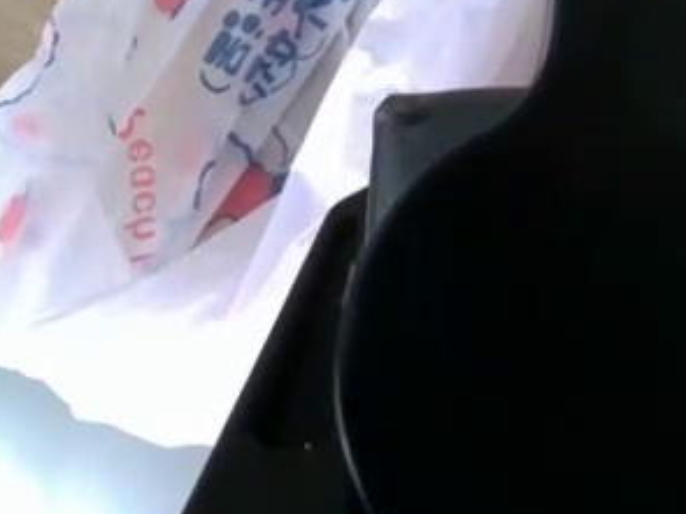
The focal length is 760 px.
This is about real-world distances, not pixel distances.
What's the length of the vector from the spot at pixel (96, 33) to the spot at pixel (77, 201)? About 7.8 cm.
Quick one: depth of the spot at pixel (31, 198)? It's about 35.2 cm away.
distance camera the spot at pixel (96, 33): The spot at pixel (96, 33) sits about 36.2 cm away.
